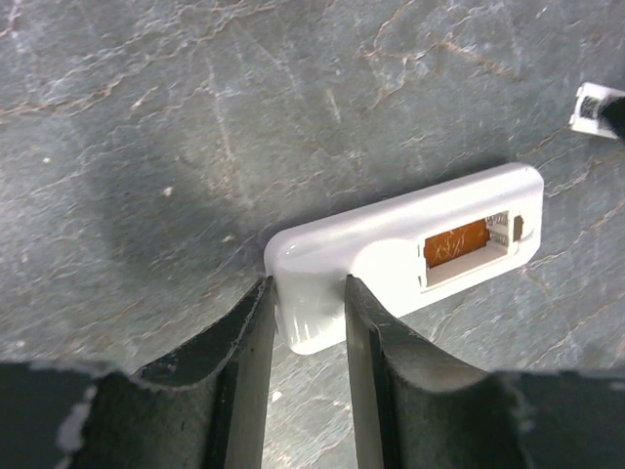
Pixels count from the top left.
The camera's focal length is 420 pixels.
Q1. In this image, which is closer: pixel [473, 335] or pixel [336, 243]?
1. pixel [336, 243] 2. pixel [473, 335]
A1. 1.

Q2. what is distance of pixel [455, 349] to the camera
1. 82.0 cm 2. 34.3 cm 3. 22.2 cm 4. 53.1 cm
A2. 3.

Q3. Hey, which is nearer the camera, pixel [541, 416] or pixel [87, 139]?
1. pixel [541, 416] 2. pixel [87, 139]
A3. 1.

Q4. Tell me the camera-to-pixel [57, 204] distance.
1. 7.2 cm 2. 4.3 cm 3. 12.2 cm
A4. 3.

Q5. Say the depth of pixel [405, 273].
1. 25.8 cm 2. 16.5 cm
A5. 2.

